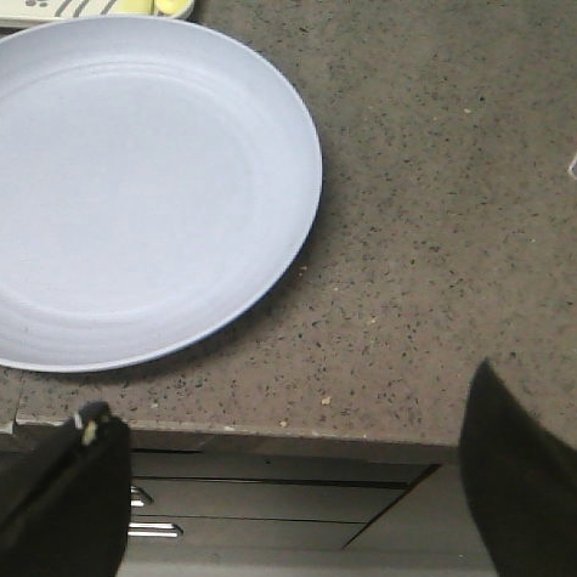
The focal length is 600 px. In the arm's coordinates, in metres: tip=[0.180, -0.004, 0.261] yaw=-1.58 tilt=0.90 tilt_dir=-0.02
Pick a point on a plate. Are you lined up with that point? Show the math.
Plate: pixel (101, 184)
Spot straight below the gripper: (292, 547)
Error right in the picture ≈ -0.102 m
Error up in the picture ≈ 0.186 m
Picture right, in the arm's axes = (cos(yaw), sin(yaw)) = (cos(-1.58), sin(-1.58)) = (-0.009, -1.000)
Picture up, in the arm's axes = (-sin(yaw), cos(yaw)) = (1.000, -0.009)
Move = error right × picture right + error up × picture up = -0.102 × (-0.009, -1.000) + 0.186 × (1.000, -0.009) = (0.187, 0.100) m
New position = tip + move = (0.180, -0.004) + (0.187, 0.100) = (0.367, 0.096) m
Distance to move = √(0.187² + 0.100²) = 0.212 m
Lined up (within 0.02 m)? 0.212 ≥ 0.02, so no
